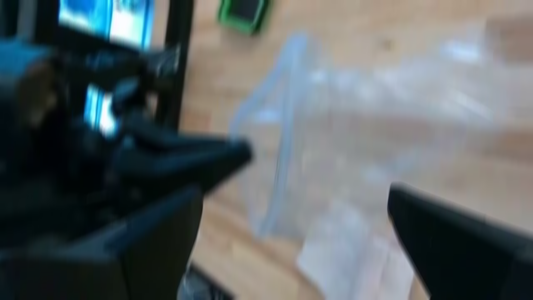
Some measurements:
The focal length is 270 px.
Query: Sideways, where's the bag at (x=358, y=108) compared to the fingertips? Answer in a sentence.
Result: The left-right offset of the bag at (x=358, y=108) with respect to the end effector is 10.1 centimeters to the right.
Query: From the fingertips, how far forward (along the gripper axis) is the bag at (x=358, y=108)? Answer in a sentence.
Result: Moving straight along its axis, the tool tip reaches the level of the bag at (x=358, y=108) after 24.1 centimeters.
